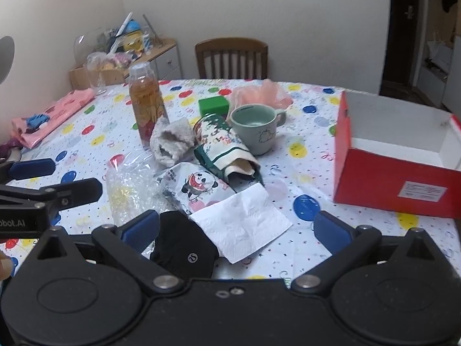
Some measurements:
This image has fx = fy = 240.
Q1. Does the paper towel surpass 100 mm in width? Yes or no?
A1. no

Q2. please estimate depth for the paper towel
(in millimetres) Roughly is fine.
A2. 319 mm

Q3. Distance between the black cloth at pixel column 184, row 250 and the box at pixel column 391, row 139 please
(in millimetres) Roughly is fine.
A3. 470 mm

